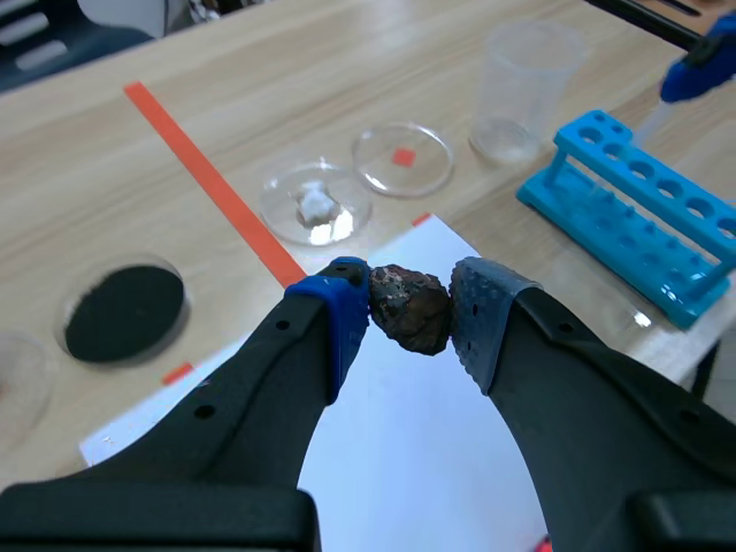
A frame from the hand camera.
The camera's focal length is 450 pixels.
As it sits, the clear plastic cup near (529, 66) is 91mm tall.
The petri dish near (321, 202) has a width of 88mm.
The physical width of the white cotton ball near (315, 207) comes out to 28mm.
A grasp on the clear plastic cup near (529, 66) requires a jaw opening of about 70mm.
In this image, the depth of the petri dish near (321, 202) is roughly 369mm.
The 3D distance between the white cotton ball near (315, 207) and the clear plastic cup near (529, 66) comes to 228mm.
